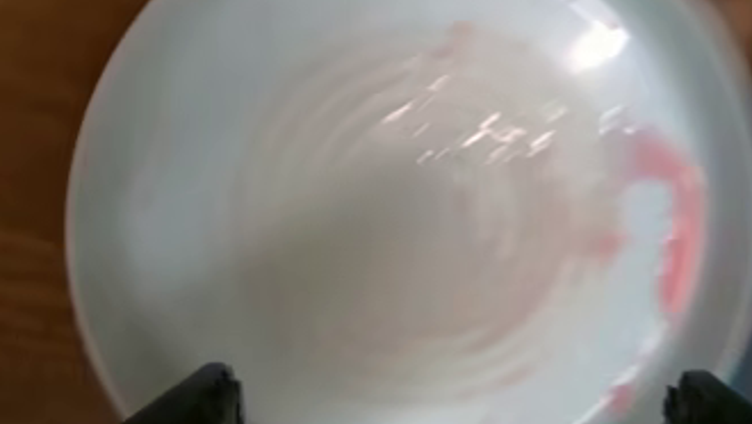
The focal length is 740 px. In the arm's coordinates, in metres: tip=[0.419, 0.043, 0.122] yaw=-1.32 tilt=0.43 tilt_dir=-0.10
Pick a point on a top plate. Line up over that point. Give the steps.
Top plate: at (418, 185)
Spot straight below the gripper: (386, 229)
Offset right in the image ≈ 0.010 m
Offset up in the image ≈ 0.013 m
Image right, in the arm's axes = (cos(yaw), sin(yaw)) = (cos(-1.32), sin(-1.32)) = (0.248, -0.969)
Image up, in the arm's axes = (-sin(yaw), cos(yaw)) = (0.969, 0.248)
Move = offset right × image right + offset up × image up = 0.010 × (0.248, -0.969) + 0.013 × (0.969, 0.248) = (0.015, -0.006) m
Target = tip + move = (0.419, 0.043) + (0.015, -0.006) = (0.434, 0.037) m
Length of the move = √(0.015² + (-0.006)²) = 0.016 m
Lined up before the move (within 0.02 m)? 0.016 < 0.02, so yes
